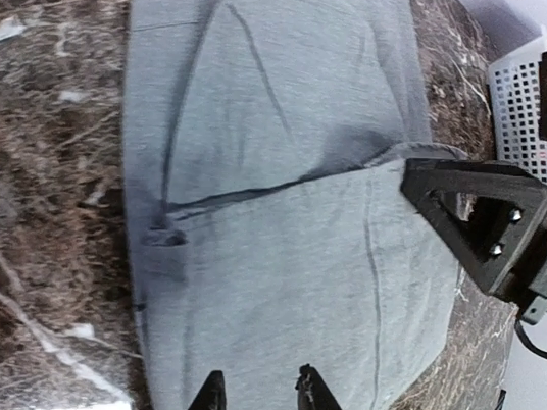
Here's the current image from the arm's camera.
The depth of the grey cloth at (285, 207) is 15.9cm.
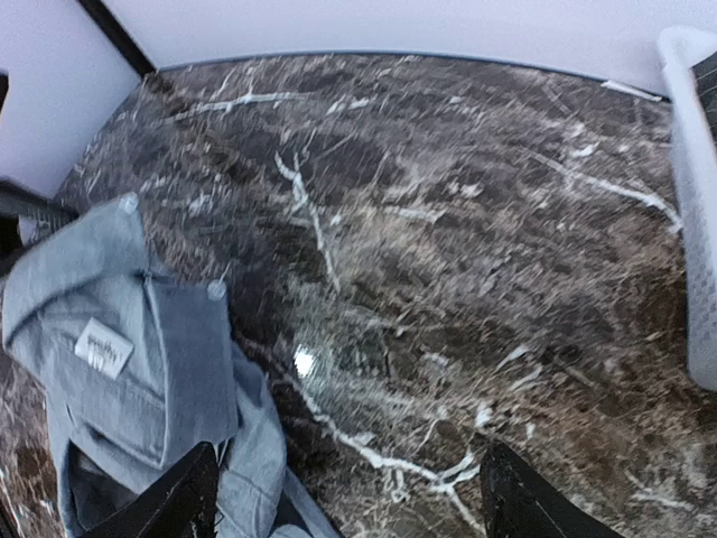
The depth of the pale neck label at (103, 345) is 19.1cm.
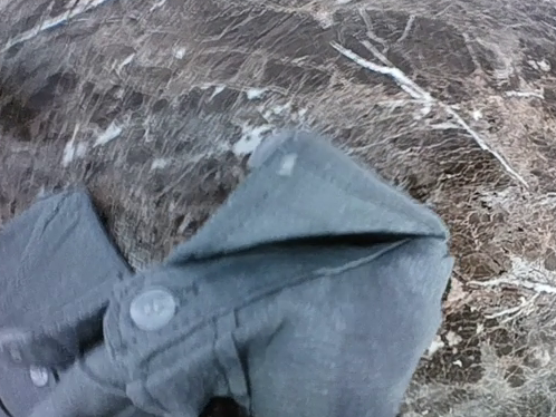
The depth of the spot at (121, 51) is 23.7cm.
